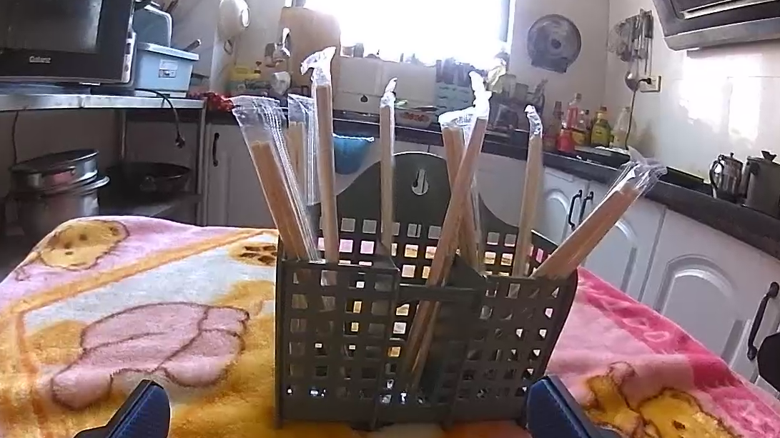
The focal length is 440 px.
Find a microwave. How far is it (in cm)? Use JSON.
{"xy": [58, 26], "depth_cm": 59.4}
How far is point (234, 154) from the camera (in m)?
1.588
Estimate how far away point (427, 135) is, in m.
1.524
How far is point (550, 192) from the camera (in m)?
1.377
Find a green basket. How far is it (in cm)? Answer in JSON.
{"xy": [344, 316], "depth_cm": 23.6}
